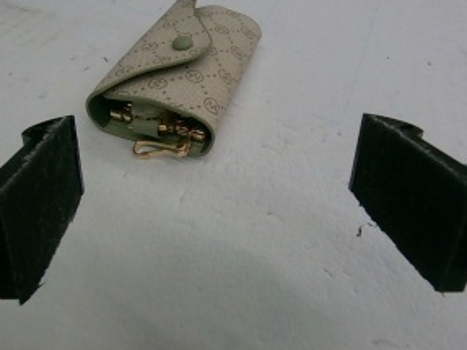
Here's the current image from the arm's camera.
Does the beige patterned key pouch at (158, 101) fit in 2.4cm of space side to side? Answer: no
